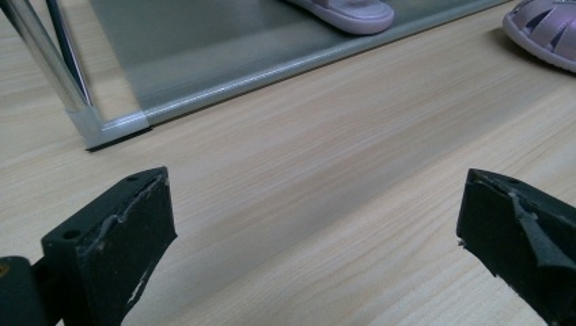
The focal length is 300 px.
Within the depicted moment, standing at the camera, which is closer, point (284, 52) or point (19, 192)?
point (19, 192)

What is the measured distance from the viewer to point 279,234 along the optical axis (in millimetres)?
146

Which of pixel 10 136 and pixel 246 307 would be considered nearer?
pixel 246 307

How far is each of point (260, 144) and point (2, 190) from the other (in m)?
0.14

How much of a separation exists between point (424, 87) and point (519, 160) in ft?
0.26

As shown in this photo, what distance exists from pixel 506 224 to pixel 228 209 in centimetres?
11.7

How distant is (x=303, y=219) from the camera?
0.15 meters

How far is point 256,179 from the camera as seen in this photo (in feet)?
0.54

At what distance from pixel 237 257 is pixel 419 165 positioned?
0.389 feet

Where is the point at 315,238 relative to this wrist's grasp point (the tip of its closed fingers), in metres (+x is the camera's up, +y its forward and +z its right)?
(-0.030, 0.032, 0.004)

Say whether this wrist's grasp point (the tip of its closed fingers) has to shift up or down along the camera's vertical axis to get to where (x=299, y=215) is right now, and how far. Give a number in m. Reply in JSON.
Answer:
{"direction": "down", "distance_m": 0.020}

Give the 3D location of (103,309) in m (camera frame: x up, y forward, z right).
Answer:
(-0.031, 0.062, -0.039)

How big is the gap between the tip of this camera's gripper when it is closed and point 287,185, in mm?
51

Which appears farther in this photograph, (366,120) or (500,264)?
(366,120)

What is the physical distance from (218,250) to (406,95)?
17.0 centimetres

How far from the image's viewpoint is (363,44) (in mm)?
239

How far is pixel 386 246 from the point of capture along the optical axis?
5.73 inches

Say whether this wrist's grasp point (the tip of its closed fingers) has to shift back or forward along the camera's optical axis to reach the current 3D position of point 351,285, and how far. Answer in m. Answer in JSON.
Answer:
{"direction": "forward", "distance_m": 0.019}

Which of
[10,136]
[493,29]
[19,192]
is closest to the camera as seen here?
[19,192]

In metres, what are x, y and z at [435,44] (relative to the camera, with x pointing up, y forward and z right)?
(0.107, 0.263, 0.132)

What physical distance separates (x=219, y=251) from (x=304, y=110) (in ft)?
0.35

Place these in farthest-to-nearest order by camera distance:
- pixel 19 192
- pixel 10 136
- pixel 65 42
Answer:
1. pixel 65 42
2. pixel 10 136
3. pixel 19 192

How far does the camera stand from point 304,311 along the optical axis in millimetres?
126

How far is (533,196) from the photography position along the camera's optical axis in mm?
70

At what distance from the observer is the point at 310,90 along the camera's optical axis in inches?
8.41

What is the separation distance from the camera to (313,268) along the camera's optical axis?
0.14 meters

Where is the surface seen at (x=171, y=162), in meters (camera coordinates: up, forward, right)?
(0.001, 0.169, -0.067)
